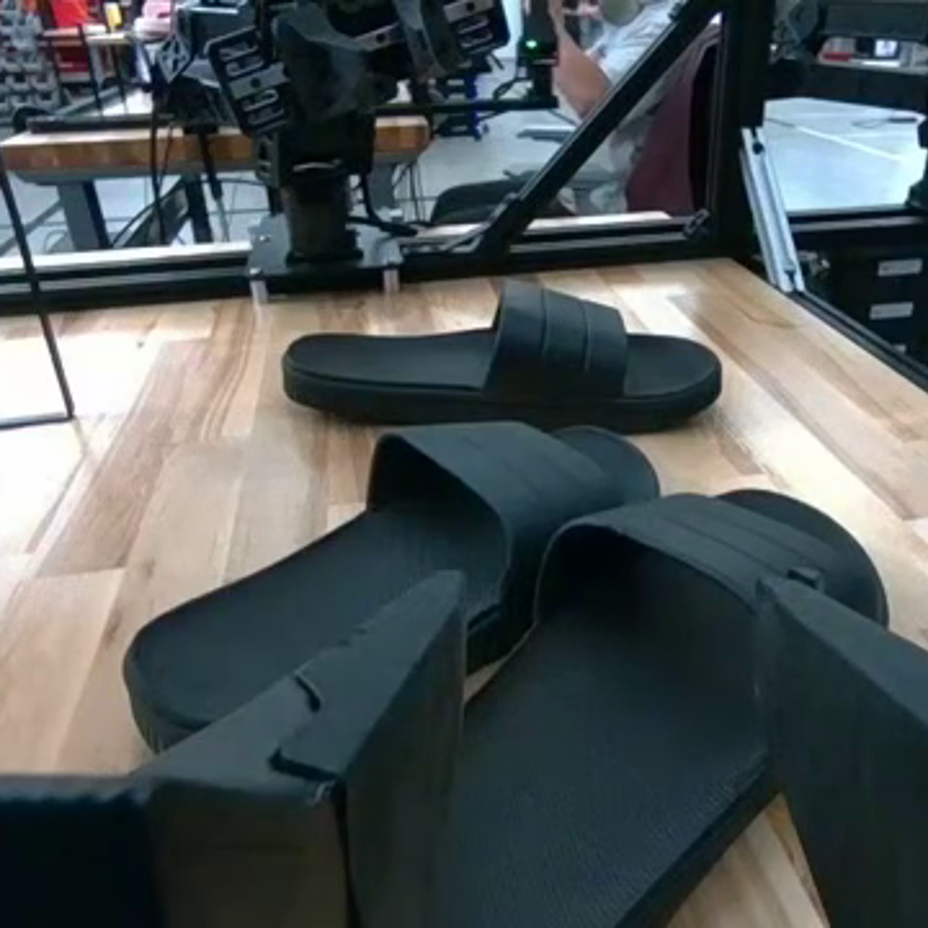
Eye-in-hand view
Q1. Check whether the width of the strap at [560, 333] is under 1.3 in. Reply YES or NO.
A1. NO.

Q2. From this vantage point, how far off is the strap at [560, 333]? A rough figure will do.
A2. 48 cm.

